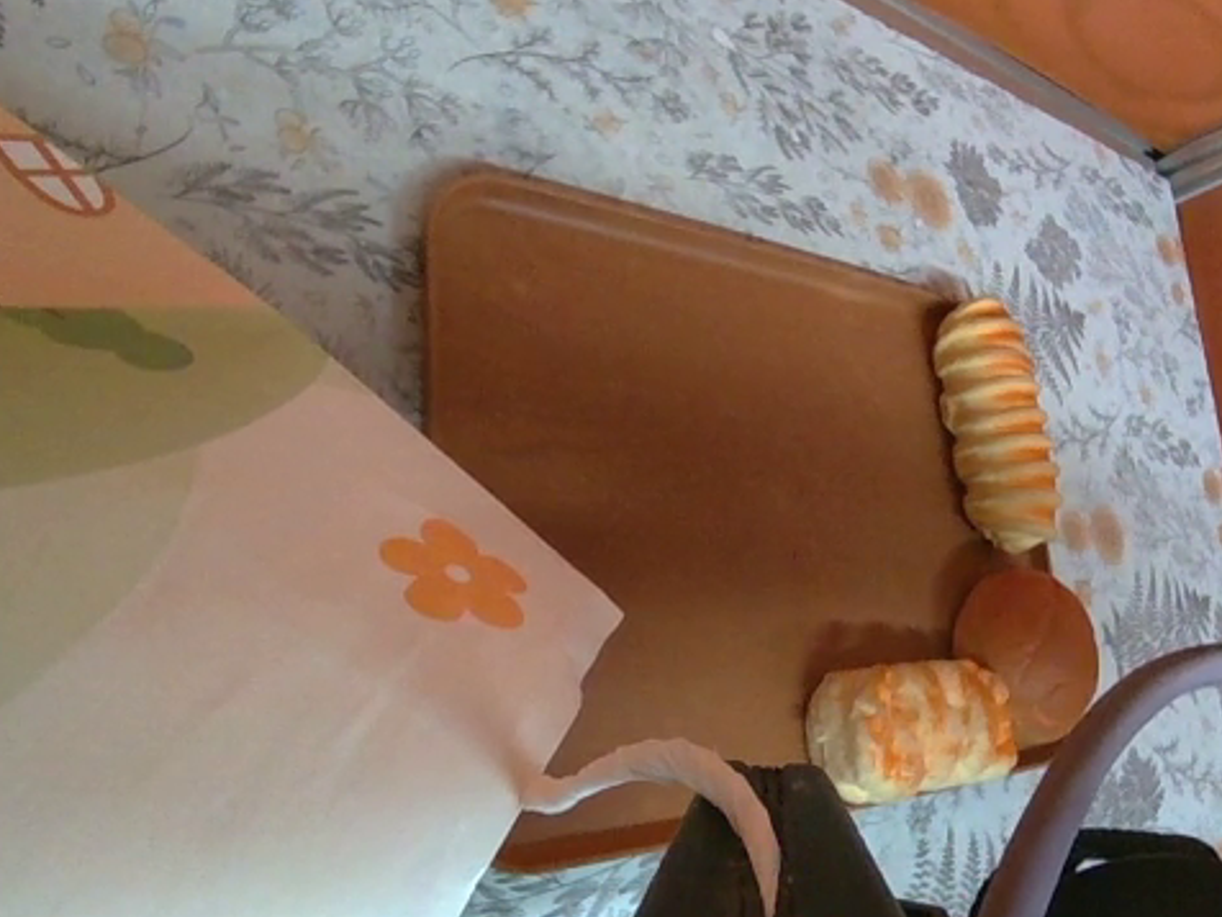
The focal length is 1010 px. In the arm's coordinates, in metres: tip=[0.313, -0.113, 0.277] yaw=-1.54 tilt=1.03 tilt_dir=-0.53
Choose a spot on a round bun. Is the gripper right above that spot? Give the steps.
Round bun: at (1025, 628)
Where the gripper would land: (149, 821)
Error right in the image ≈ 0.376 m
Error up in the image ≈ 0.095 m
Image right, in the arm's axes = (cos(yaw), sin(yaw)) = (cos(-1.54), sin(-1.54)) = (0.031, -1.000)
Image up, in the arm's axes = (-sin(yaw), cos(yaw)) = (1.000, 0.031)
Move = error right · image right + error up · image up = 0.376 · (0.031, -1.000) + 0.095 · (1.000, 0.031) = (0.107, -0.373) m
Goal = tip + move = (0.313, -0.113) + (0.107, -0.373) = (0.420, -0.486) m
Length of the move = √(0.107² + (-0.373)²) = 0.388 m
Lined up (within 0.02 m)? 0.388 ≥ 0.02, so no
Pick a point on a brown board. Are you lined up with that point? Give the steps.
Brown board: at (699, 401)
Where the gripper would land: (149, 821)
Error right in the image ≈ 0.193 m
Error up in the image ≈ 0.182 m
Image right, in the arm's axes = (cos(yaw), sin(yaw)) = (cos(-1.54), sin(-1.54)) = (0.031, -1.000)
Image up, in the arm's axes = (-sin(yaw), cos(yaw)) = (1.000, 0.031)
Move = error right · image right + error up · image up = 0.193 · (0.031, -1.000) + 0.182 · (1.000, 0.031) = (0.188, -0.187) m
Goal = tip + move = (0.313, -0.113) + (0.188, -0.187) = (0.501, -0.300) m
Length of the move = √(0.188² + (-0.187)²) = 0.265 m
Lined up (within 0.02 m)? 0.265 ≥ 0.02, so no
